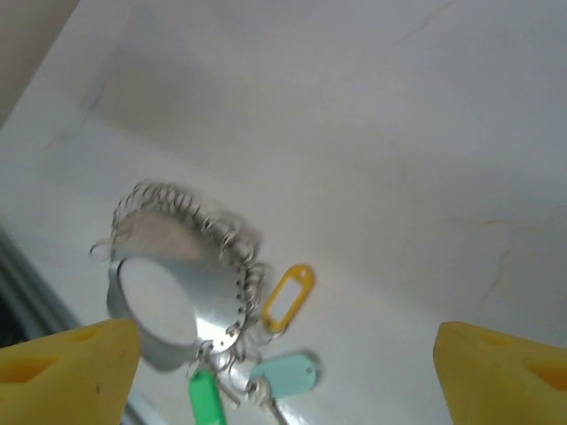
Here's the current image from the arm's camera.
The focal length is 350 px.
Q1. A graduated filter darkens the photo progressively toward its top edge. Which of the yellow tag at <294, 287> or the green tag at <207, 412> gets darkened more?
A1. the yellow tag

Q2. Which direction, right or left, must x grow across the image so that the green tag at <207, 412> gets a smaller x than the yellow tag at <294, 287>?
A2. right

Q3. After rotating the frame by 180°, which direction from the yellow tag at <294, 287>, right or left, would you look to find the green tag at <207, 412>?
A3. right

